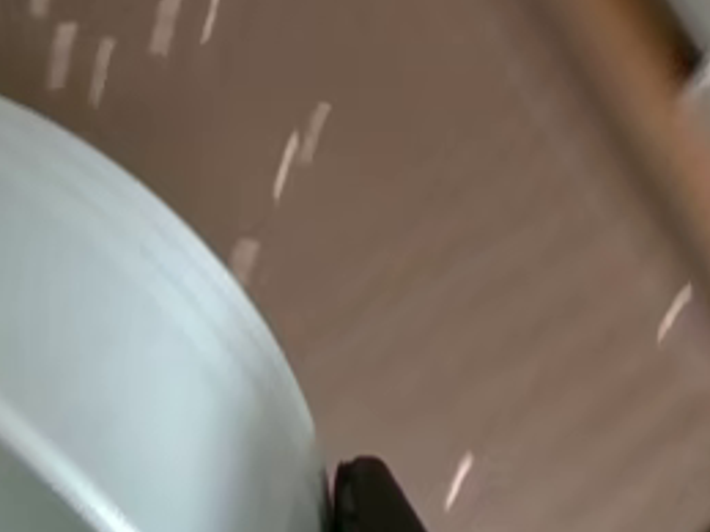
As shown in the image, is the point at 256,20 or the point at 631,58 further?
the point at 631,58

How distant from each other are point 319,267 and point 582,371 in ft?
0.309

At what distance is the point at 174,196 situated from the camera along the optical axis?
26.5 cm

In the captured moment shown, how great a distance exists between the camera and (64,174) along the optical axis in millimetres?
90

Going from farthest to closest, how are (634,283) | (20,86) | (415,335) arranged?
(634,283) → (415,335) → (20,86)

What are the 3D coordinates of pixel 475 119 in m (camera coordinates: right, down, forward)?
(0.041, -0.051, 0.305)

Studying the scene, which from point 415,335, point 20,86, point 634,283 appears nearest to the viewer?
point 20,86

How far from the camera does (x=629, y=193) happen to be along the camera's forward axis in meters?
0.319

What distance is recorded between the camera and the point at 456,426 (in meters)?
0.279

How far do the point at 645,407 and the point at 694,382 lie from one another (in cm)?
2.2

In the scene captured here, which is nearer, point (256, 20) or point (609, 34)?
point (256, 20)

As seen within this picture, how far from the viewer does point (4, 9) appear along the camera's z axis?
26.0 centimetres

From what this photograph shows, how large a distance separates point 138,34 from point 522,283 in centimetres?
14.7

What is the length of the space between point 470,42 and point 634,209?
0.083 m

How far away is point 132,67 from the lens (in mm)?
269

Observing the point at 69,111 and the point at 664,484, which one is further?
the point at 664,484

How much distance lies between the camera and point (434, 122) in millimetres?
300

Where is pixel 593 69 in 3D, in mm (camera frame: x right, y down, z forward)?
(87, -72, 326)

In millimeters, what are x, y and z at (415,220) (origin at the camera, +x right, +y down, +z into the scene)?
(19, -15, 290)

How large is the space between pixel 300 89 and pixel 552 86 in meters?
0.094

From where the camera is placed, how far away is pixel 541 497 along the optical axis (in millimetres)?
284

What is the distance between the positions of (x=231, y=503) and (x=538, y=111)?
262mm

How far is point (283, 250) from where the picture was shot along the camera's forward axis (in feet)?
0.897
